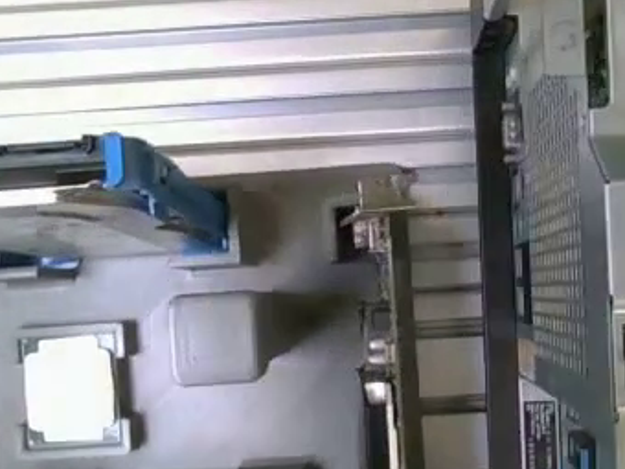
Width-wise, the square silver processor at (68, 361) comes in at 5cm.
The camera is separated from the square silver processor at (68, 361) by 35cm.
